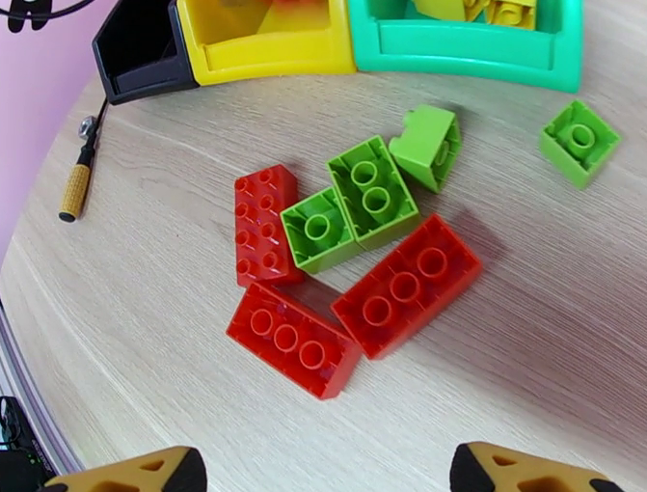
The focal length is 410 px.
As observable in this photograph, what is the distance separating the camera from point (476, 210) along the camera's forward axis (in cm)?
19.1

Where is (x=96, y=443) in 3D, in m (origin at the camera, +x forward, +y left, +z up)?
(0.255, 0.182, -0.154)

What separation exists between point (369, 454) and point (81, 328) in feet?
0.84

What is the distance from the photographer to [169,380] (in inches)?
9.39

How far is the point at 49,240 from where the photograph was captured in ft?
1.16

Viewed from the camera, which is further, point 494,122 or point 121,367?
point 121,367

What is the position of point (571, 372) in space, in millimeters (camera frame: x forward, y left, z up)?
(152, -114, -56)

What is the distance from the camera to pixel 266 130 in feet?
0.85

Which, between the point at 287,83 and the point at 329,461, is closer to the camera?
the point at 329,461

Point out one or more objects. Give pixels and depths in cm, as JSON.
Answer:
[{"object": "wooden bench", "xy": [551, 348], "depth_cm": 15.9}]

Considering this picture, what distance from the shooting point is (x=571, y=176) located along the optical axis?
16.5 centimetres

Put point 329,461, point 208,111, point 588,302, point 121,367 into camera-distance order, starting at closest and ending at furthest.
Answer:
point 588,302
point 329,461
point 121,367
point 208,111

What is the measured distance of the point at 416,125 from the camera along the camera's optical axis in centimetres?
18.2

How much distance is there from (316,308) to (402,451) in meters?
0.09

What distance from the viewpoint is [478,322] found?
17.7 centimetres

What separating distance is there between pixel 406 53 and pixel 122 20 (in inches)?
10.66

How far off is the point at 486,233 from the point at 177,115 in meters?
0.25

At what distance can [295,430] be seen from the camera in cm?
19.7
